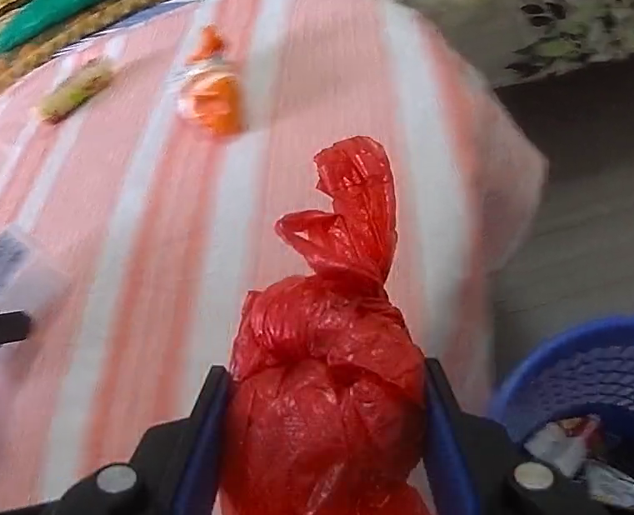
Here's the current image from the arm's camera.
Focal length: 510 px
| knotted red plastic bag (x, y) | (329, 442) |
| less depth (the spot at (58, 224) vs the spot at (235, 489)) | spot at (235, 489) |
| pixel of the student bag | not found |
